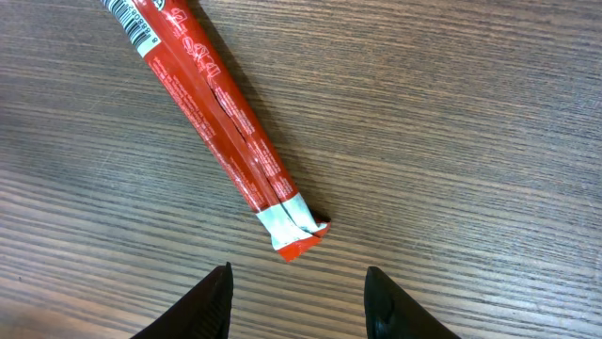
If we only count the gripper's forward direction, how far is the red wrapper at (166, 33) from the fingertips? about 5.8 centimeters
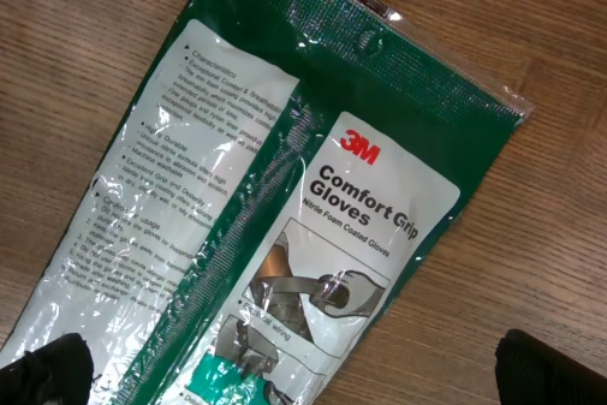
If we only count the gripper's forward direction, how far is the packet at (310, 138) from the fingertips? about 8.1 centimeters
